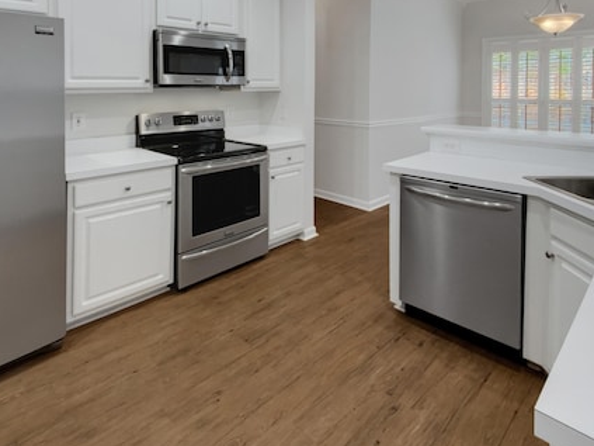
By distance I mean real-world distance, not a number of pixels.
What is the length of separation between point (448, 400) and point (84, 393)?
1664 millimetres

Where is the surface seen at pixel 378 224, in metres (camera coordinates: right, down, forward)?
(0.83, 0.01, 5.01)

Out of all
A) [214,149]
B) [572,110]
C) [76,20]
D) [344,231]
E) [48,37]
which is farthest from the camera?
[572,110]

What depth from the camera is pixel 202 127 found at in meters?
3.96

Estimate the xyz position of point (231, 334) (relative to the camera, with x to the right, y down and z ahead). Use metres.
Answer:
(-0.38, 0.64, 2.78)

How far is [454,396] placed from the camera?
2244mm

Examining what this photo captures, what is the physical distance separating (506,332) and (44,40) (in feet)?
8.73

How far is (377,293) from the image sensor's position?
334 centimetres

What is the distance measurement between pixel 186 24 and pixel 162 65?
1.37 ft

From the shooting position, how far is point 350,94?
5550 millimetres

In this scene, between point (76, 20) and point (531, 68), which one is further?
point (531, 68)

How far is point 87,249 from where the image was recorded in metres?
2.71

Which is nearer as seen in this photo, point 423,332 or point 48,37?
point 48,37

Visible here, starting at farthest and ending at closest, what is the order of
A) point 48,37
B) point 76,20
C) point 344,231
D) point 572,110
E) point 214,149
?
1. point 572,110
2. point 344,231
3. point 214,149
4. point 76,20
5. point 48,37

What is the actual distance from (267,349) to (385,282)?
1.23m

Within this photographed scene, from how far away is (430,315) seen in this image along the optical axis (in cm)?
296

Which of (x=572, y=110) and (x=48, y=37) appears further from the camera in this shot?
(x=572, y=110)

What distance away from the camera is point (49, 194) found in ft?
7.72

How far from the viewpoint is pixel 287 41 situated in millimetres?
4252

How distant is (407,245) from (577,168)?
964 millimetres

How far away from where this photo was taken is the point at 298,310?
10.2 feet

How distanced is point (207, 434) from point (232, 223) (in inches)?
72.8

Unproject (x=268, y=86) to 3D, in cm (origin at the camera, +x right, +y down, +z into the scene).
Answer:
(-25, -120, 423)
